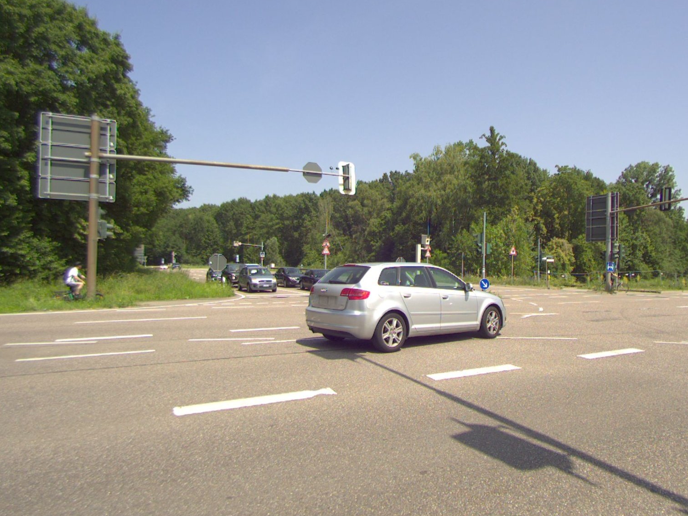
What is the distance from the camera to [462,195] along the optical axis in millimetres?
69239

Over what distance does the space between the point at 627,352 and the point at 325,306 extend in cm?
489

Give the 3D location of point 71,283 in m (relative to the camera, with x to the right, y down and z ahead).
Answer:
(-9.98, 0.91, 17.46)

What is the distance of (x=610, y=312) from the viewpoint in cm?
1365

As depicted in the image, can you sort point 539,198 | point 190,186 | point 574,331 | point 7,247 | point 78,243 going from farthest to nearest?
1. point 539,198
2. point 190,186
3. point 78,243
4. point 7,247
5. point 574,331

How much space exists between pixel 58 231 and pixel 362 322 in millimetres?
27244

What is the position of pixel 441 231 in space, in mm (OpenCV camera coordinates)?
(15810, -4091, 71451)

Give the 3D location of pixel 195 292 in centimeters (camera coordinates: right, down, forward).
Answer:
(-709, 161, 2234)

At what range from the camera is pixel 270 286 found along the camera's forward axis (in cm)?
2772

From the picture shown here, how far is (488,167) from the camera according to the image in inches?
2552

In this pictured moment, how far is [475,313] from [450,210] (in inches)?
2662

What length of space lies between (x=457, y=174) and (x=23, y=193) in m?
59.9

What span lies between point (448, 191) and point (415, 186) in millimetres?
8330

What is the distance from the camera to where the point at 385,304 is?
7.01 meters

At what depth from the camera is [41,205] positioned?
2638 centimetres

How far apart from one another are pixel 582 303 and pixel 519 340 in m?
11.1

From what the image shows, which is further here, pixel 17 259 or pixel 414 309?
pixel 17 259

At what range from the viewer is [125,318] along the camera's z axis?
11.9 m

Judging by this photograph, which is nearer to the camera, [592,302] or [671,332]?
[671,332]

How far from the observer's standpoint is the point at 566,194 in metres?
71.8

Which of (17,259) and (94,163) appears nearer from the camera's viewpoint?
(94,163)

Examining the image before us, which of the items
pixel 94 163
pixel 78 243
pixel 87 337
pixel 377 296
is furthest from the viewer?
pixel 78 243

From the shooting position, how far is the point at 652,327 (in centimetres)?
962
